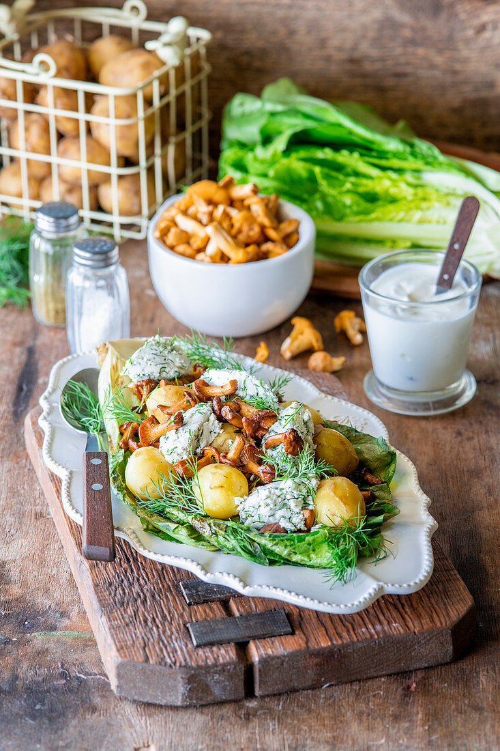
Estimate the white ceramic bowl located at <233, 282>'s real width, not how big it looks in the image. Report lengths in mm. ~133 mm
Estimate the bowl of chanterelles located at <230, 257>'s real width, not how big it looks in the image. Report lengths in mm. ~132 mm
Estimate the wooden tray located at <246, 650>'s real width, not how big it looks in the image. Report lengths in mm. ~234 mm
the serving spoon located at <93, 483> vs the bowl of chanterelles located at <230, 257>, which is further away the bowl of chanterelles
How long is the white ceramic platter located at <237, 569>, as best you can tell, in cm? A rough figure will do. ~26 cm
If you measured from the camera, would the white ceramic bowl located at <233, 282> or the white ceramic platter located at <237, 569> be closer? the white ceramic platter
